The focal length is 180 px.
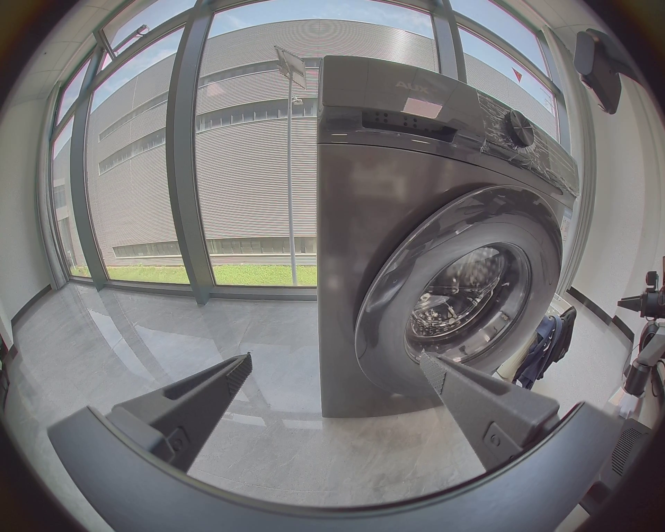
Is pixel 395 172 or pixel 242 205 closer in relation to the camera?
pixel 395 172

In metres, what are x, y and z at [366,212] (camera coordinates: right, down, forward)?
(0.043, -0.067, 0.218)

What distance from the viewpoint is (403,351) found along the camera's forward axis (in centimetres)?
30.7

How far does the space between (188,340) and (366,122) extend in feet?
3.624

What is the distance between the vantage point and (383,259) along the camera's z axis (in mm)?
246

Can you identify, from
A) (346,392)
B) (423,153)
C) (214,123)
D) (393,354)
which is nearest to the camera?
(423,153)

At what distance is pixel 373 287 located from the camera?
0.225m

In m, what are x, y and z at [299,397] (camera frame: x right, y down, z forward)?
(-0.116, 0.474, 0.557)

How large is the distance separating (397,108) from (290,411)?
0.788m

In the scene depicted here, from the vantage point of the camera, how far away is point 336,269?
0.252 metres

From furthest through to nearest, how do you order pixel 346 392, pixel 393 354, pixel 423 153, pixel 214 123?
1. pixel 214 123
2. pixel 346 392
3. pixel 393 354
4. pixel 423 153

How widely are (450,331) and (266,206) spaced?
99.9 cm

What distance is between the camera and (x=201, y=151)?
0.771 m

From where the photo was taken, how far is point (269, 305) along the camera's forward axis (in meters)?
1.048

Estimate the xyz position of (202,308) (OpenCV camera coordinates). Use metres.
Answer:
(-0.824, 0.271, 0.980)

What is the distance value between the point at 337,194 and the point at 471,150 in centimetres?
19.1

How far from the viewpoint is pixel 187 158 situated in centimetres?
73.7

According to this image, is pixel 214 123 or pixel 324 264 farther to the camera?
pixel 214 123

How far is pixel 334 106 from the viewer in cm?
15.5

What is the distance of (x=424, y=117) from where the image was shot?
15.5cm

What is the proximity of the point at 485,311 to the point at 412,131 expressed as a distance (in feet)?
1.536

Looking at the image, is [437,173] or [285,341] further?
[285,341]

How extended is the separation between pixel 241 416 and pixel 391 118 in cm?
83.4
